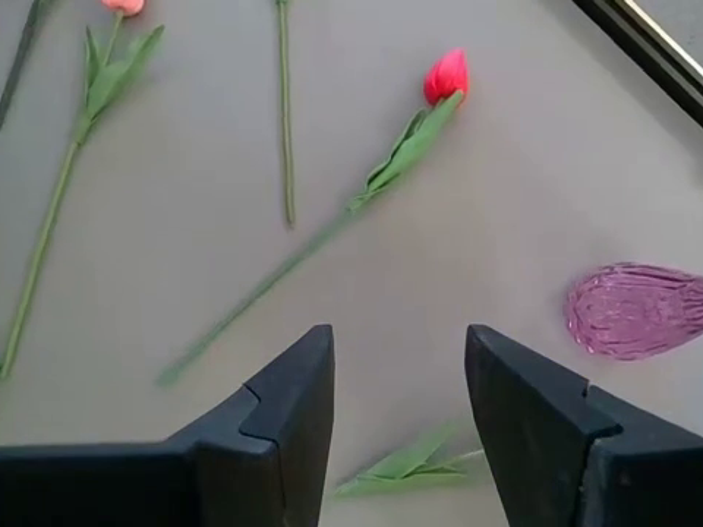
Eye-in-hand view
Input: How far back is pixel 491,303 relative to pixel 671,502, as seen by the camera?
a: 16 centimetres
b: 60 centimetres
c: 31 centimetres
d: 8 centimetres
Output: c: 31 centimetres
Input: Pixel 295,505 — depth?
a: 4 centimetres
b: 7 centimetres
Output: b: 7 centimetres
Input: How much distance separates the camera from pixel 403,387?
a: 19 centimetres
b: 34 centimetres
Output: b: 34 centimetres
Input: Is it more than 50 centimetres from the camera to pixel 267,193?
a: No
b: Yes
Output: a: No
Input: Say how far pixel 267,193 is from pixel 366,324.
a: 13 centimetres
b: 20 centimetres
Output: a: 13 centimetres
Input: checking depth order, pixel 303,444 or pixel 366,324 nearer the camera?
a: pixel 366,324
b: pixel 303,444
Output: b: pixel 303,444
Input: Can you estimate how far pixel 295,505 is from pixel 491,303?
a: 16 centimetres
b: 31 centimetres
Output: b: 31 centimetres
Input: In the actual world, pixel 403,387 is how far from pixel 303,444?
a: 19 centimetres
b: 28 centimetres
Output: b: 28 centimetres
